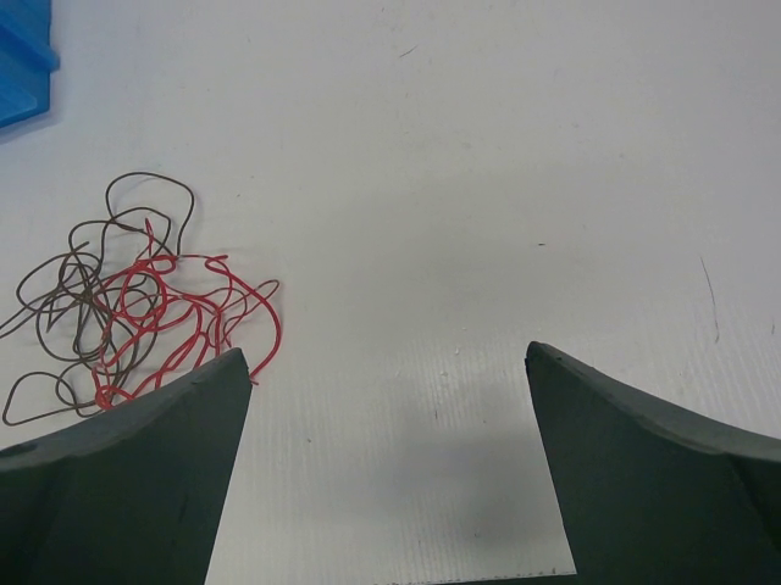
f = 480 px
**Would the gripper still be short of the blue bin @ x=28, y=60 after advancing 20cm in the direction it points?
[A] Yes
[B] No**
[A] Yes

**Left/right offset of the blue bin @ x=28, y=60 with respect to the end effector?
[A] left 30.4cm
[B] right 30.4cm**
[A] left 30.4cm

